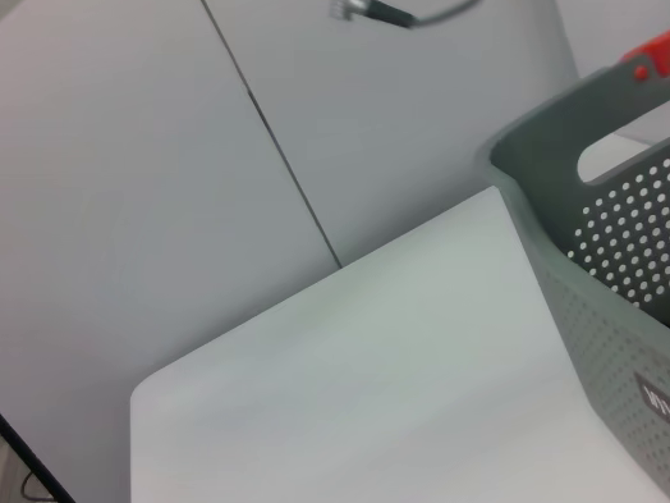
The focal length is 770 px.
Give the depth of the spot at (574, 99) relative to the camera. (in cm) The spot at (574, 99) sits about 47.5 centimetres away.
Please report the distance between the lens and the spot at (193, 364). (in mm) Close to 810 millimetres.
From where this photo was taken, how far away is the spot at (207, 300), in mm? About 847 millimetres from the camera.
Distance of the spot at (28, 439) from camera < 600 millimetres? no
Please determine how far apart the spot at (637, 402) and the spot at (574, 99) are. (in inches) Roughly 7.4 inches.
